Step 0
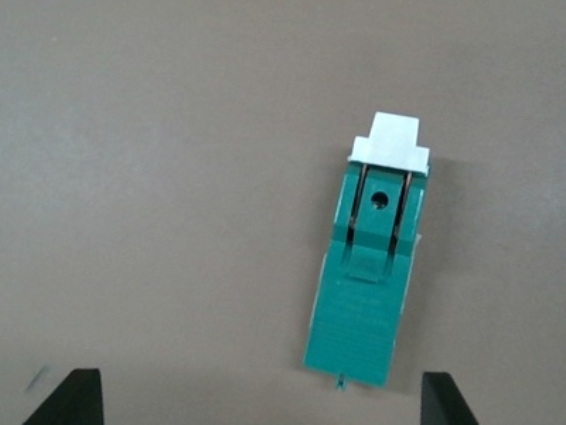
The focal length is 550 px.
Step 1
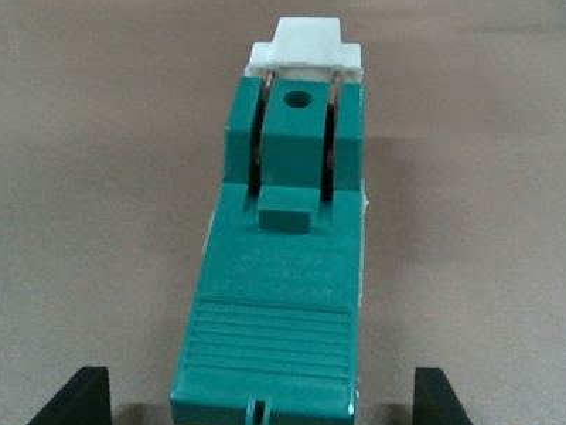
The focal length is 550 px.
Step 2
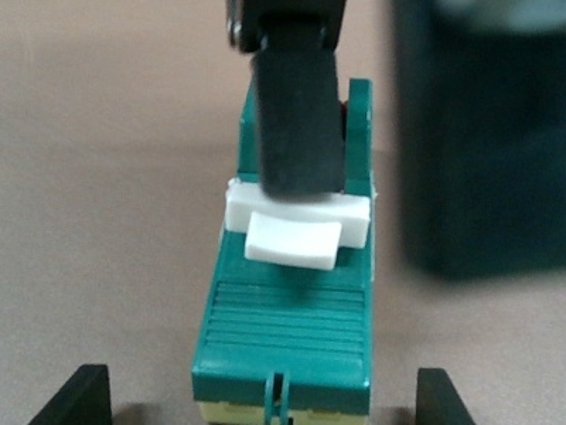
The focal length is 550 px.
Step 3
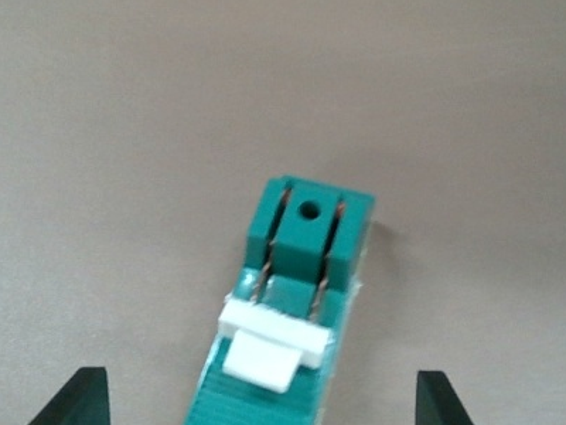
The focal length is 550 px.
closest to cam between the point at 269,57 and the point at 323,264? point at 323,264
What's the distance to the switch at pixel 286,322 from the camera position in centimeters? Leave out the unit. 19.1
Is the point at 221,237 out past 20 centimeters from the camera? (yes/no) Yes.
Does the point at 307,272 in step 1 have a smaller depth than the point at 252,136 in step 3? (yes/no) Yes.
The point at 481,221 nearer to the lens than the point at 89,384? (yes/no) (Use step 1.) No.
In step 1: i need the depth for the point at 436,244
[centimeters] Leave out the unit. 19.0
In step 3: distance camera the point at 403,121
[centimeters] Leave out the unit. 29.2
